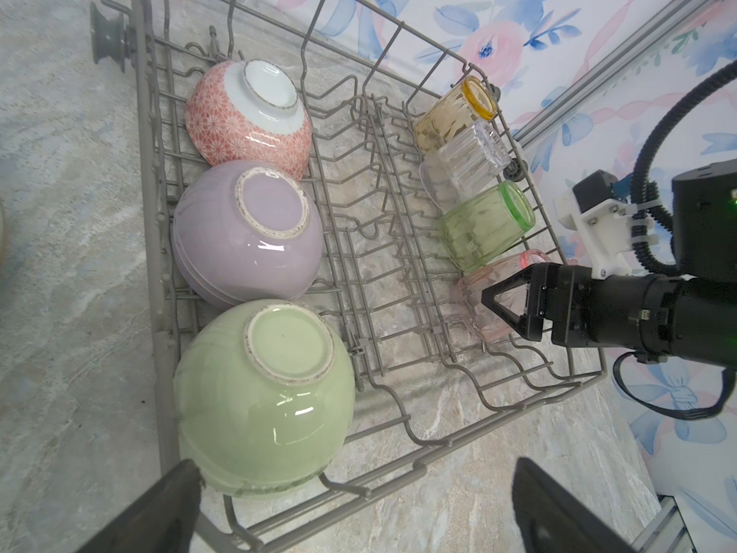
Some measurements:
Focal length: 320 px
Operator: Which side edge of the frame is the lilac bowl at column 248, row 232 closest to: left or right?
[a] left [b] right
Robot: [a] left
Operator: If the pink bowl at column 248, row 113 were slid sideways to the nearer side edge of the photo, which edge would it reach, right or left?
[a] right [b] left
Robot: [b] left
